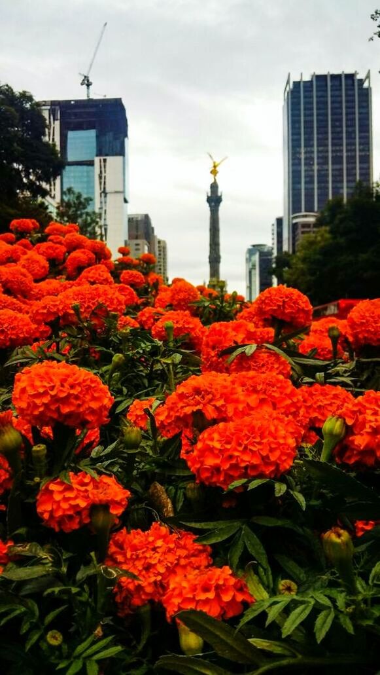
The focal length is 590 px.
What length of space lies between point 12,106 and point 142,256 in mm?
18002

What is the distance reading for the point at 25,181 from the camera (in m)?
20.8

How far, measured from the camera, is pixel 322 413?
1618 millimetres

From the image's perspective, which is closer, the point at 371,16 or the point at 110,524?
the point at 110,524

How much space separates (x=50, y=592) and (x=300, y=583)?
0.49 metres

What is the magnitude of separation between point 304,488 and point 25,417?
664 mm

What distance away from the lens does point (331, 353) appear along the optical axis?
2.43m

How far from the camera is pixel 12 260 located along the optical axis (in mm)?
4105

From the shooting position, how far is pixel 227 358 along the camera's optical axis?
2.02m

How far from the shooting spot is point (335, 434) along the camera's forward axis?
137cm

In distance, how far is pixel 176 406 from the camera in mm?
1449

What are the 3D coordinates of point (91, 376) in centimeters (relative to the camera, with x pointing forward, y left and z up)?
(141, 23, -9)

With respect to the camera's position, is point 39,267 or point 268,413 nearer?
point 268,413

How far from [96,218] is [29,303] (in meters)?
29.4

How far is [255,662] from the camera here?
41.2 inches

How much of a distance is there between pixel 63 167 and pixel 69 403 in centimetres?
2240

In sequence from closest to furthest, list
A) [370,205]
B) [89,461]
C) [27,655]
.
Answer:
[27,655], [89,461], [370,205]

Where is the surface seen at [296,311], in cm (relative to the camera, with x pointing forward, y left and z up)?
(230, -41, 10)

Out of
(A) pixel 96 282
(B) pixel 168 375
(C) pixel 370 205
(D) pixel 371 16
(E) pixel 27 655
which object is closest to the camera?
(E) pixel 27 655

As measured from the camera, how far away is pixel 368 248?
25.5m

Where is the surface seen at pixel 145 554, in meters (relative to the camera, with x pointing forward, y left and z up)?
(1.25, 0.09, -0.46)

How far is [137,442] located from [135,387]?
788mm

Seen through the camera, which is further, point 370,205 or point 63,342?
point 370,205
